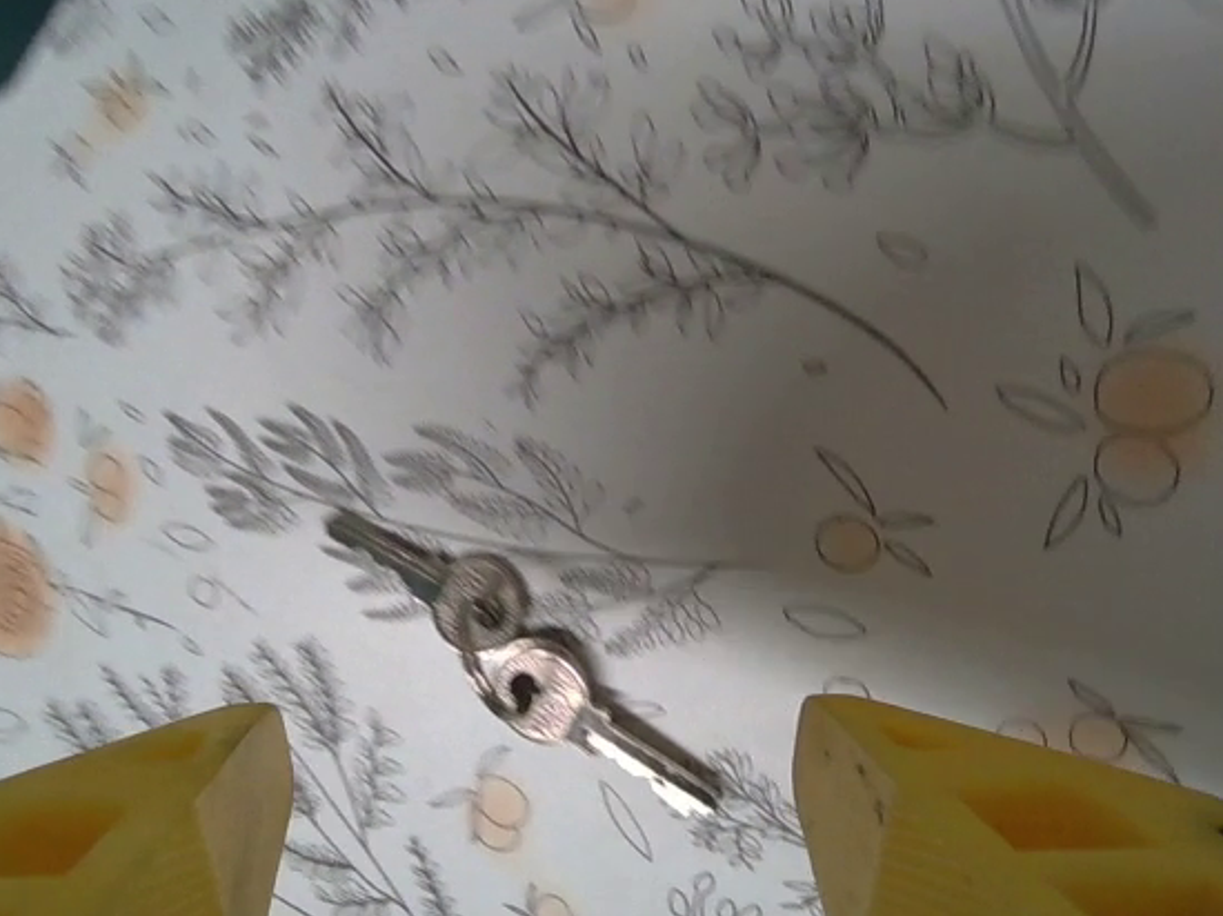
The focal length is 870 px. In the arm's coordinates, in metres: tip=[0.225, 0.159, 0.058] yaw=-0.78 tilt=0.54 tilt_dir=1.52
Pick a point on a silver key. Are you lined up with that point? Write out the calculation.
Silver key: at (537, 676)
Going straight down, the gripper lands at: (648, 622)
Error right in the image: about -0.018 m
Error up in the image: about -0.011 m
Image right, in the arm's axes = (cos(yaw), sin(yaw)) = (cos(-0.78), sin(-0.78)) = (0.711, -0.703)
Image up, in the arm's axes = (-sin(yaw), cos(yaw)) = (0.703, 0.711)
Move = error right * image right + error up * image up = -0.018 * (0.711, -0.703) + (-0.011) * (0.703, 0.711) = (-0.021, 0.005) m
New position = tip + move = (0.225, 0.159) + (-0.021, 0.005) = (0.204, 0.164) m
Distance to move = sqrt((-0.021)^2 + 0.005^2) = 0.022 m
Lined up (within 0.02 m)? 0.022 >= 0.02, so no
